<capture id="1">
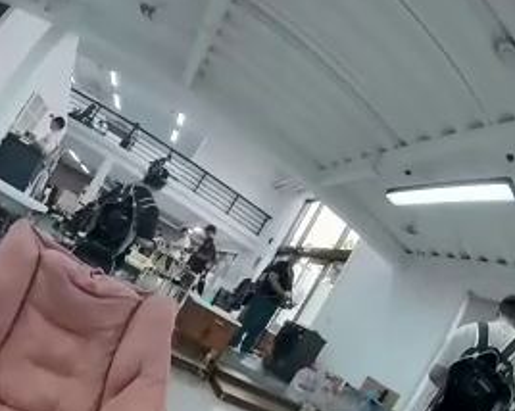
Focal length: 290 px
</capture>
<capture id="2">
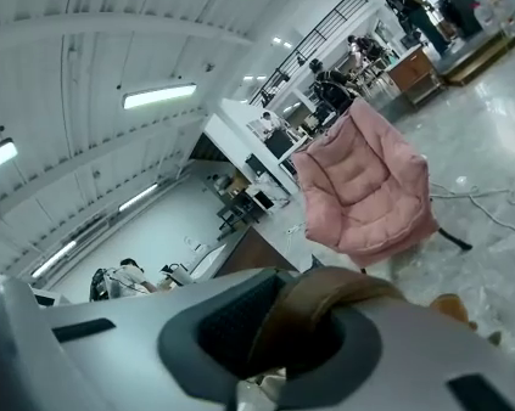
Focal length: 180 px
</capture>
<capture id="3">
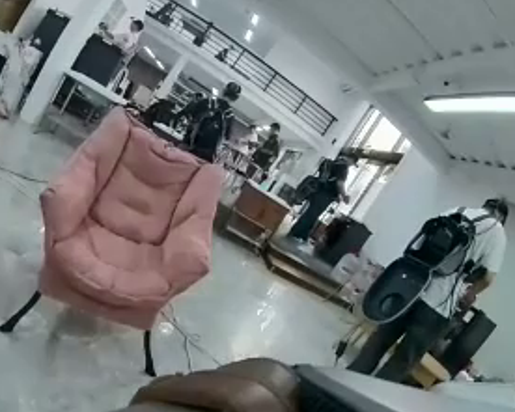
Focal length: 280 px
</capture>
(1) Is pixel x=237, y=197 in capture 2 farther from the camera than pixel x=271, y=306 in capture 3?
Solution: yes
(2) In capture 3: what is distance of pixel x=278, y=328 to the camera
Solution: 6.8 ft
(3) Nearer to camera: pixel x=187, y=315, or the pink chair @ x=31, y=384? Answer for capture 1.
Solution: the pink chair @ x=31, y=384
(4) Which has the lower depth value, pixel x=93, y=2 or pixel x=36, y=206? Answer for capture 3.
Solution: pixel x=36, y=206
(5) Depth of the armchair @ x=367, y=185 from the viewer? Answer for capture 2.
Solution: 3.1 ft
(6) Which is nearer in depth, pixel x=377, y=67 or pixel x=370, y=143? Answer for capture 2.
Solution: pixel x=370, y=143
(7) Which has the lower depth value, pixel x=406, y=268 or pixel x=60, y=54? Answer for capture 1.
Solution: pixel x=60, y=54
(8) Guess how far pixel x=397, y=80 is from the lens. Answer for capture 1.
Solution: 6.9 ft
